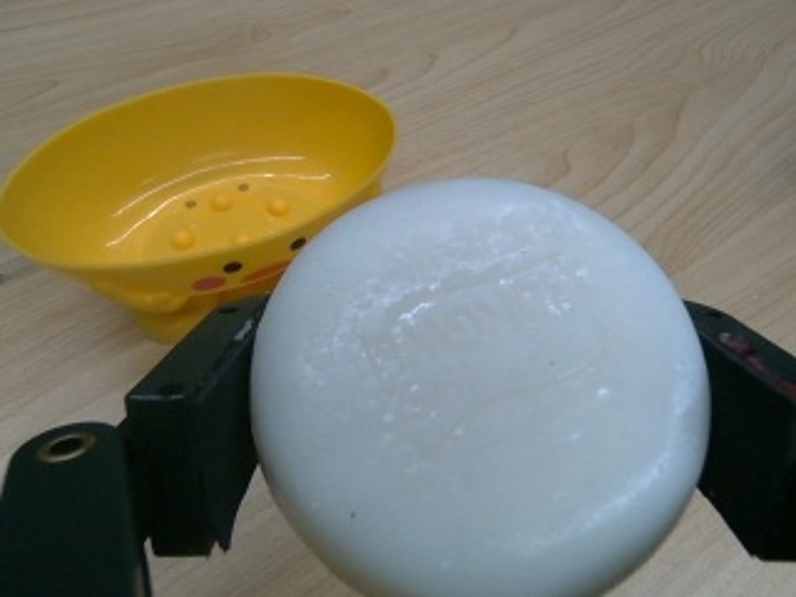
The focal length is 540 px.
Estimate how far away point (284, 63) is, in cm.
28.9
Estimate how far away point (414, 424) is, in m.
0.069
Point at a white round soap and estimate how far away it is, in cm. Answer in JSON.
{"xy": [478, 384], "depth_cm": 7.1}
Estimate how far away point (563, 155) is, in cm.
28.0
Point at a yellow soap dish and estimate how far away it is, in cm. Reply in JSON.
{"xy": [197, 192], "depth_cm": 20.1}
